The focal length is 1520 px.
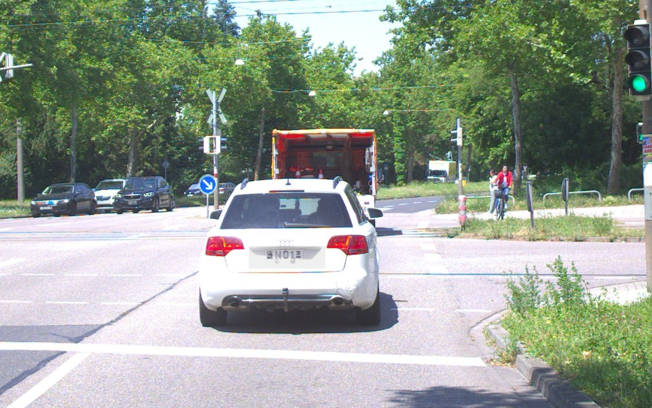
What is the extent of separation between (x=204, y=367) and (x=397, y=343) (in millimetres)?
2257

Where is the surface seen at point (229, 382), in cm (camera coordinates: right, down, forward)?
(-70, 128, 1103)

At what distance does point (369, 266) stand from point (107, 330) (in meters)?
2.65

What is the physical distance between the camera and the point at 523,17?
54.8 metres

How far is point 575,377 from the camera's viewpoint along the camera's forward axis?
10441mm

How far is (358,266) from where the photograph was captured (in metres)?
13.8

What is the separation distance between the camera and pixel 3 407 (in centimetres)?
981

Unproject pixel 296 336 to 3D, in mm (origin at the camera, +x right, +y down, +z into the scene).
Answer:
(-271, 1211, 14017)

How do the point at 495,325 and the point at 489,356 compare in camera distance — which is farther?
the point at 495,325

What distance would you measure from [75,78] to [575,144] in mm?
23703

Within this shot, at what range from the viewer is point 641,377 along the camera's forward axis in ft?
32.7

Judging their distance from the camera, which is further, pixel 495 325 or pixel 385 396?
pixel 495 325

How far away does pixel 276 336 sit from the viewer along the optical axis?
46.0 ft

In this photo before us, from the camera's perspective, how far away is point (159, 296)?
18.1 m

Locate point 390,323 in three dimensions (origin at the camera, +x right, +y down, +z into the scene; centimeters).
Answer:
(61, 112, 1449)

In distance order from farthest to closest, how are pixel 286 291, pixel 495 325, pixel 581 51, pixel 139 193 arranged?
1. pixel 139 193
2. pixel 581 51
3. pixel 495 325
4. pixel 286 291

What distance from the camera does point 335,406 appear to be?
9.83 m

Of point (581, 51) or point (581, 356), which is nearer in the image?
point (581, 356)

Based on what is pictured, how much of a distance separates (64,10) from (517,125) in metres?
23.3

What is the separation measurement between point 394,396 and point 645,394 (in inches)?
68.9

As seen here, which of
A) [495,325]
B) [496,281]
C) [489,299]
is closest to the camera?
[495,325]

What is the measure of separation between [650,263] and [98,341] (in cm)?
1049

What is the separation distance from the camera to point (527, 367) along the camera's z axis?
466 inches
